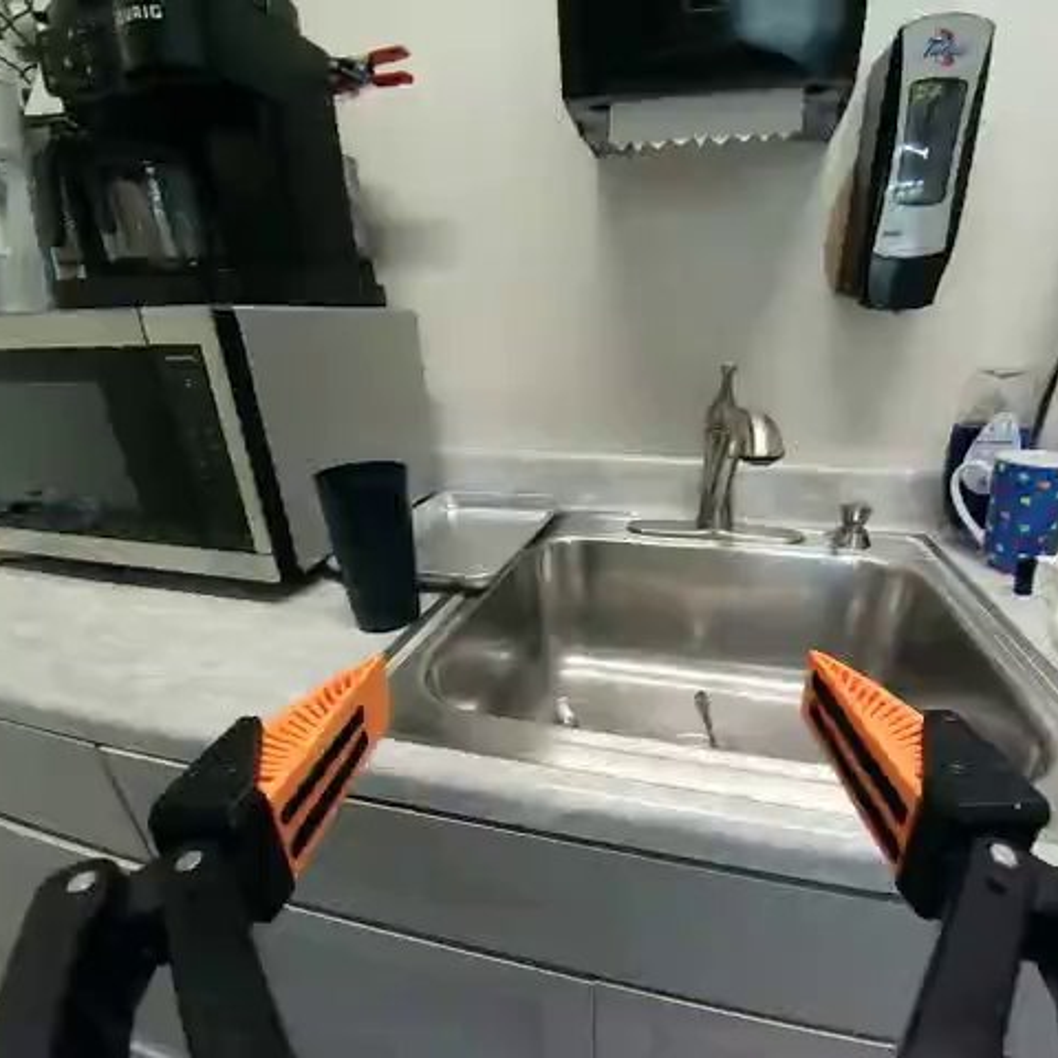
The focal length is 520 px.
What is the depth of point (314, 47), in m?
0.597
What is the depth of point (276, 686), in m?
0.470
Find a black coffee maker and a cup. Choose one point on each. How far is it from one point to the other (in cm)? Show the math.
Black coffee maker: at (190, 166), depth ≈ 58.8 cm
Cup: at (1039, 483), depth ≈ 59.4 cm
Offset in the image plane ≈ 104.4 cm
Depth offset = 59.4 − 58.8 = 0.6 cm
Distance = √(offset in the image plane² + depth offset²) = √(104.4² + 0.6²) = 104.4 cm
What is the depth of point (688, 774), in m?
0.371
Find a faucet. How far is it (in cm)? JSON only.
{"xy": [739, 435], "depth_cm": 56.3}
